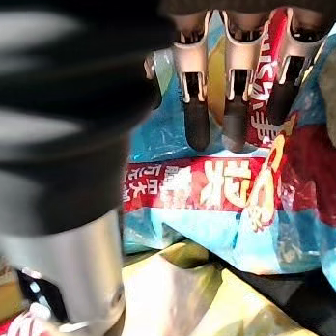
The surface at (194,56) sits 5in from the camera.
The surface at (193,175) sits 6in from the camera.
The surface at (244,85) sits 5in from the camera.
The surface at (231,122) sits 6in from the camera.
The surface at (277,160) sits 5in from the camera.
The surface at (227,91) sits 6in from the camera.
